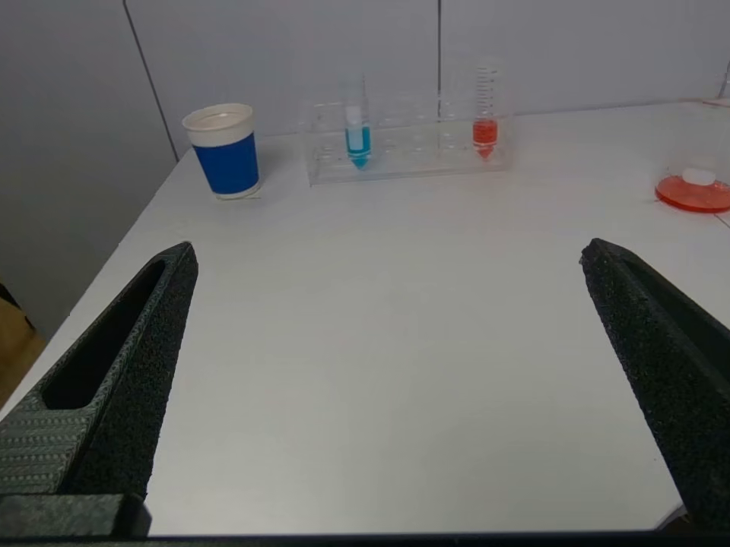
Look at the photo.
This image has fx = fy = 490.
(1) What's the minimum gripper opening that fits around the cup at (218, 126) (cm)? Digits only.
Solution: 6.4
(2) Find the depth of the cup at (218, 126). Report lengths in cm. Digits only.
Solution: 56.4
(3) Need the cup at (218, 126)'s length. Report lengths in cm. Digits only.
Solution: 11.2
